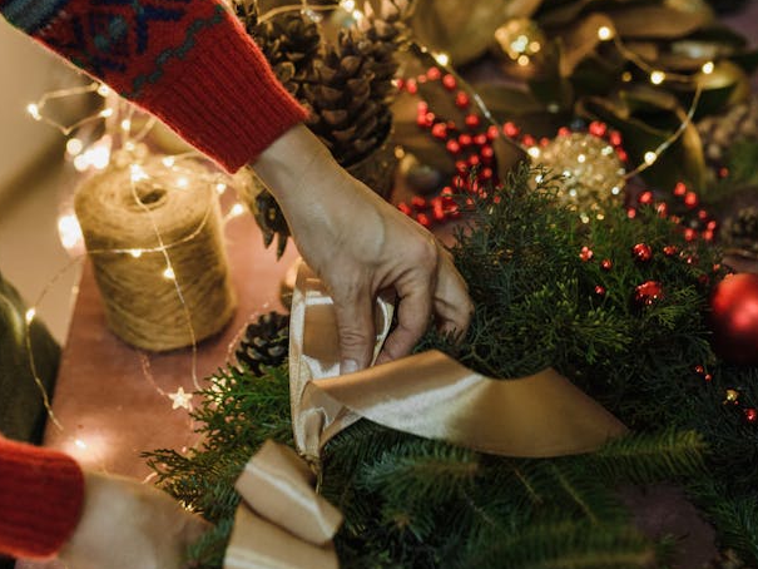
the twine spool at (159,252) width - 3.9 inches
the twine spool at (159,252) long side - 5.7 inches
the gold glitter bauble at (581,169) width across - 3.0 inches
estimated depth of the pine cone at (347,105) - 43.1 inches
